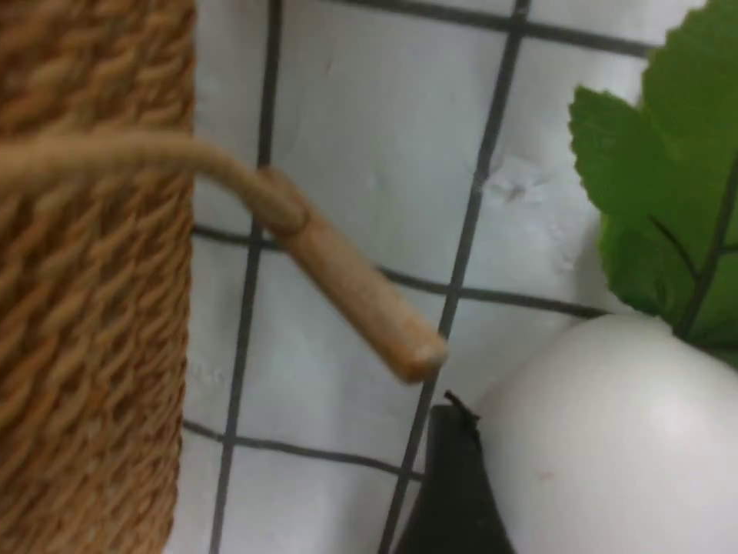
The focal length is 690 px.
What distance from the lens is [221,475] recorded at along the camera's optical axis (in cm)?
16.9

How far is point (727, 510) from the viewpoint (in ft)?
0.30

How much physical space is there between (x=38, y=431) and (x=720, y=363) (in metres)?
0.10

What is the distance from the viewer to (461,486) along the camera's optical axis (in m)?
0.09

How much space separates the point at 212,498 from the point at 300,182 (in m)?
0.09

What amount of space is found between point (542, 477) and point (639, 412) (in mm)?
16

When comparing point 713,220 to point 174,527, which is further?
point 174,527

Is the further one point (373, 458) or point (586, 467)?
point (373, 458)

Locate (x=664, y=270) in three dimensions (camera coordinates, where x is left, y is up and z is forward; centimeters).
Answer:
(-4.3, 0.1, 10.3)

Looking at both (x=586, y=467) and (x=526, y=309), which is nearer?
(x=586, y=467)

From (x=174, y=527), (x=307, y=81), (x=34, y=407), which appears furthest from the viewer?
(x=174, y=527)

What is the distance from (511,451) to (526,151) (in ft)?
0.18

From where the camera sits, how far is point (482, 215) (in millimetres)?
133

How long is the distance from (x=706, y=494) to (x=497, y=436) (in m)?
0.03

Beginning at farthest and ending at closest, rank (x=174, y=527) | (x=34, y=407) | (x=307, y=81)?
1. (x=174, y=527)
2. (x=307, y=81)
3. (x=34, y=407)

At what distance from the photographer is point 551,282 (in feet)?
0.45

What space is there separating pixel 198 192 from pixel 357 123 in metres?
0.04

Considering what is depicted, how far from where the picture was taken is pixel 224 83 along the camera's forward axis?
128 mm

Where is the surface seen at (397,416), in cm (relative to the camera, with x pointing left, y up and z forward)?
(-0.6, -3.1, 15.6)

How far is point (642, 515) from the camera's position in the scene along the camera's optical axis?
9.2 cm

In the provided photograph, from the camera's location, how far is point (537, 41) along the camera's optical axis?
119 millimetres

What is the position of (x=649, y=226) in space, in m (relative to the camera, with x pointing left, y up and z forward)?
(-0.040, 0.007, 0.101)

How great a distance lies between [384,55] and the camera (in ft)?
0.40
